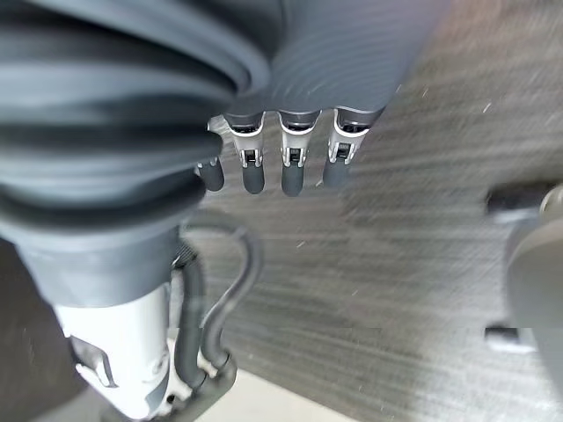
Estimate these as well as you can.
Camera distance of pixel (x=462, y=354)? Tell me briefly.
The camera is separated from pixel (x=462, y=354) by 61.8 centimeters.

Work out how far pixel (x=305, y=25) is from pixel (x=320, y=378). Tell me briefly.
The distance from pixel (x=305, y=25) to pixel (x=320, y=378) is 95.9 centimeters.

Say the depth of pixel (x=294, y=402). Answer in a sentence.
From the look of it, pixel (x=294, y=402) is 90.0 centimeters from the camera.

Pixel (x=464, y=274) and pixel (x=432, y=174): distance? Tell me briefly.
The 3D distance between pixel (x=464, y=274) and pixel (x=432, y=174) comes to 22.1 centimeters.

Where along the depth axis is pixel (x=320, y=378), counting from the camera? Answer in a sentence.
From where the picture was taken, pixel (x=320, y=378) is about 85.9 centimeters away.

